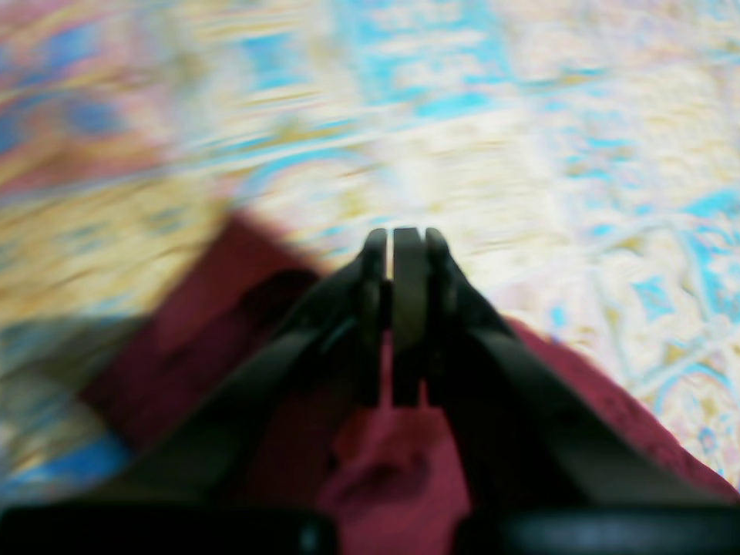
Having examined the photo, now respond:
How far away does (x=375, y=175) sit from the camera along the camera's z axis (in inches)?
7.96

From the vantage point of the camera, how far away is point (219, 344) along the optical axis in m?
0.168

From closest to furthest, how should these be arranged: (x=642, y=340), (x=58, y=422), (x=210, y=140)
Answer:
(x=58, y=422) → (x=210, y=140) → (x=642, y=340)

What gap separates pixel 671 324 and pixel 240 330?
24.7cm

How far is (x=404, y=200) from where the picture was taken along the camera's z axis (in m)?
0.204

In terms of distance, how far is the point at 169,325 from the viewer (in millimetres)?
167

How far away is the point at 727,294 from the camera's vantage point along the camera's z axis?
26.1 cm

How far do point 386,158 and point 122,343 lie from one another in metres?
0.136

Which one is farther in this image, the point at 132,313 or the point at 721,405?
the point at 721,405

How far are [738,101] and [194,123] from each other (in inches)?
15.00

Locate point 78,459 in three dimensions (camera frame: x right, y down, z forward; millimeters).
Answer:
(-100, 63, 151)

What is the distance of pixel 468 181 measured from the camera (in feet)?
0.711

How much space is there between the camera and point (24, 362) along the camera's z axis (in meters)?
0.152

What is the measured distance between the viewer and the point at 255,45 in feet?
0.645

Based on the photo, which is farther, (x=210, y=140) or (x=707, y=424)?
(x=707, y=424)

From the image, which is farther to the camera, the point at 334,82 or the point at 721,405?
the point at 721,405

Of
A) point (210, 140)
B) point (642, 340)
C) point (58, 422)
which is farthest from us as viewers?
point (642, 340)

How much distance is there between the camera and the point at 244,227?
0.594 ft

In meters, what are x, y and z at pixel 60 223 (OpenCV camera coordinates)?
(-0.113, -0.020, 0.163)

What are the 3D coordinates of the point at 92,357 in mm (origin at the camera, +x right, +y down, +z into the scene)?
(-99, 29, 158)

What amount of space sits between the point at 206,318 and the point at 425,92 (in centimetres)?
15.4

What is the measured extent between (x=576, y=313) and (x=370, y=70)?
168 millimetres

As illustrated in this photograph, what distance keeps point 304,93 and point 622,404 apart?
0.232m
